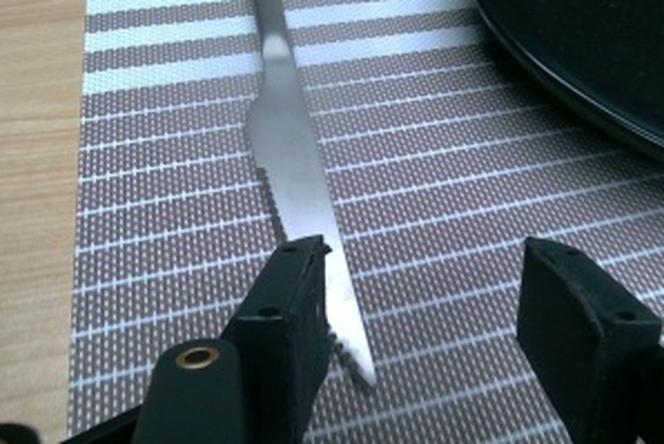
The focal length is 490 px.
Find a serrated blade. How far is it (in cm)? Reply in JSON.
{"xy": [279, 126], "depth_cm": 15.7}
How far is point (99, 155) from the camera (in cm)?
15.0
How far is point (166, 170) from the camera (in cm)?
14.9
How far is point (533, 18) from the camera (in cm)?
18.0
